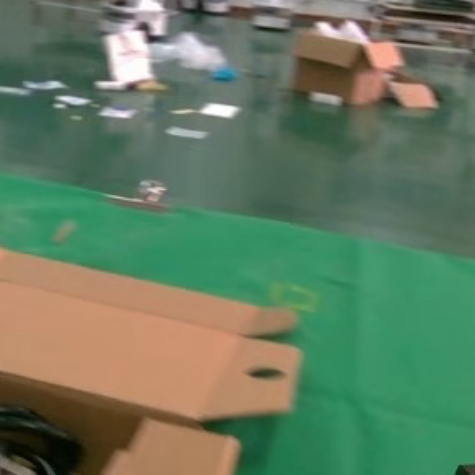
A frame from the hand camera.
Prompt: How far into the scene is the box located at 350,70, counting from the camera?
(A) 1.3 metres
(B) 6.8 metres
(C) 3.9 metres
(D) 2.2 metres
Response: (C)

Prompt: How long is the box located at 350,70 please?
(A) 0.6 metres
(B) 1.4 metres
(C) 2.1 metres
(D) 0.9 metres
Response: (A)

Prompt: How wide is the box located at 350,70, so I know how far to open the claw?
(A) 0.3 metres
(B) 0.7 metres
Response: (A)

